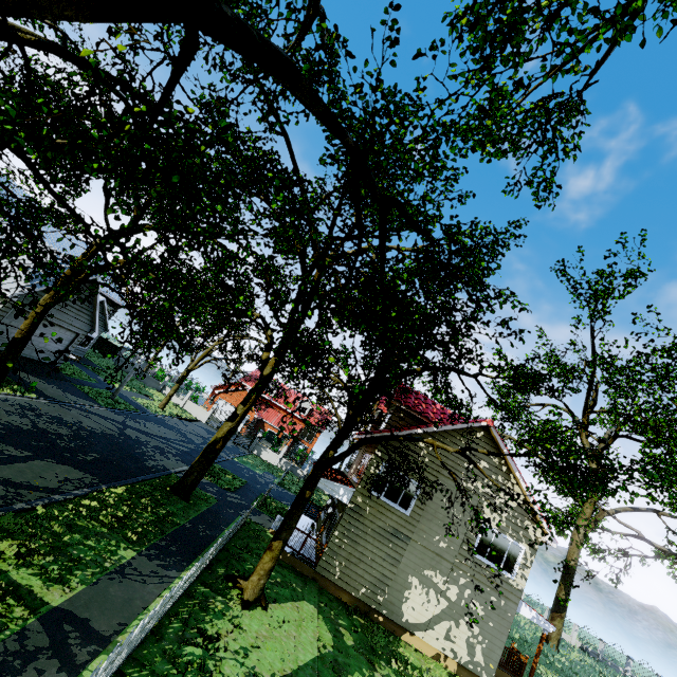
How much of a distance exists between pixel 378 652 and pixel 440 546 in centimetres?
461

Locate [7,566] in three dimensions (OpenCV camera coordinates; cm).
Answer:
(-649, 448, 665)

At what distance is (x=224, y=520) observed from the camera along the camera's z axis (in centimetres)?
1482

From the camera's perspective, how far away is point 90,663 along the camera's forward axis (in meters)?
5.73

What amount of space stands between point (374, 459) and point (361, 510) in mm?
2176

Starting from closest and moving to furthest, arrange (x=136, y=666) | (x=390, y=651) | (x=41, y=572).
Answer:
(x=136, y=666) → (x=41, y=572) → (x=390, y=651)

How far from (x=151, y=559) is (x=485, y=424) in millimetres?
13705

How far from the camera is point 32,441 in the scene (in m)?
12.0

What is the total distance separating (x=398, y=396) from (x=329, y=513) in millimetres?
7952

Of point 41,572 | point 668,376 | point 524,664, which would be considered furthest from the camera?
point 668,376

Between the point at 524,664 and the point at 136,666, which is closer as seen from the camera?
the point at 136,666

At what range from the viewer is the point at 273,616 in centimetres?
988

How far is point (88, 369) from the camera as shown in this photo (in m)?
28.4

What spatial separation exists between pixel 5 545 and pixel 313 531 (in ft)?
49.1

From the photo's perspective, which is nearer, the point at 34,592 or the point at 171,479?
the point at 34,592

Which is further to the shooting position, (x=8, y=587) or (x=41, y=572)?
(x=41, y=572)

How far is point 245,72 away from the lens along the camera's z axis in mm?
10555

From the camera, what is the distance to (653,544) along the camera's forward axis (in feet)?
63.8

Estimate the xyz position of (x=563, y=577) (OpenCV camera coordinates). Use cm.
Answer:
(1915, 2033, 2884)

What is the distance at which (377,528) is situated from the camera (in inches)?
571

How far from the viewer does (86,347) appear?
30.5 meters

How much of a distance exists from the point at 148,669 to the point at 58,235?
34.1 meters

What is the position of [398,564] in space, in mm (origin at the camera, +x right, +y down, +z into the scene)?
(2502, 9455, 14172)
